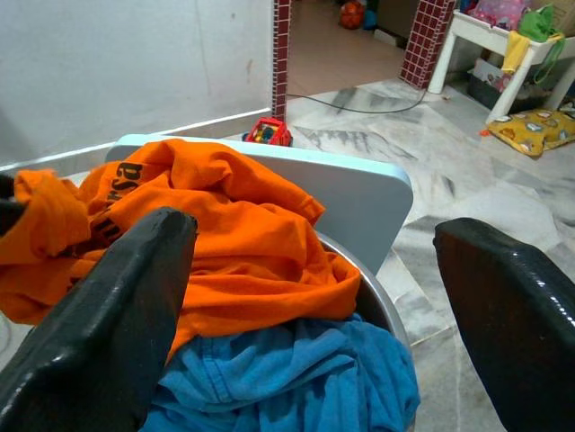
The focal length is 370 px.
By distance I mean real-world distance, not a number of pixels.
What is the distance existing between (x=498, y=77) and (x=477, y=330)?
1.921m

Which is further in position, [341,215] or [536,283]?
[341,215]

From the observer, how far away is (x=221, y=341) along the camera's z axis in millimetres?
237

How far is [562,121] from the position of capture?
5.145 feet

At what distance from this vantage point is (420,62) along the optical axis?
1.792 meters

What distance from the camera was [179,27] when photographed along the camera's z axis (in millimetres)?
1186

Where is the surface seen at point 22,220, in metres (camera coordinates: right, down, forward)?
(-0.150, 0.004, 0.207)

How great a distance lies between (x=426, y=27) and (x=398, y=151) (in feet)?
2.317

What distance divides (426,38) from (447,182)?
2.681ft

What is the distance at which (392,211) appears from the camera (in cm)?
41.1

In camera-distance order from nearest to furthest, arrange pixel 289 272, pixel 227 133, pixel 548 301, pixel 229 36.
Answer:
pixel 548 301 → pixel 289 272 → pixel 229 36 → pixel 227 133

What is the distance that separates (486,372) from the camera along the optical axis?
8.0 cm

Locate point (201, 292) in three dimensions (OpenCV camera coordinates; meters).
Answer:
(-0.054, 0.049, 0.232)

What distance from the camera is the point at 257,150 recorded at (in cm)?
39.4

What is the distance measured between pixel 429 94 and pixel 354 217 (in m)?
1.645

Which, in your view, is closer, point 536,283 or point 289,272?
point 536,283

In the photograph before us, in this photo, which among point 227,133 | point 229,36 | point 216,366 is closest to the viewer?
point 216,366

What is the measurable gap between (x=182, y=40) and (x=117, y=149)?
97.0 cm

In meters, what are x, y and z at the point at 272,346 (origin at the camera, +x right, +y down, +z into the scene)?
(-0.009, 0.089, 0.244)

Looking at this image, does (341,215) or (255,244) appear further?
(341,215)

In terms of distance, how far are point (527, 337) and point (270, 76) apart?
1476 mm

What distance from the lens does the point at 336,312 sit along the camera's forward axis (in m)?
0.280

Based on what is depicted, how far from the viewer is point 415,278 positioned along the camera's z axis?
1033 millimetres
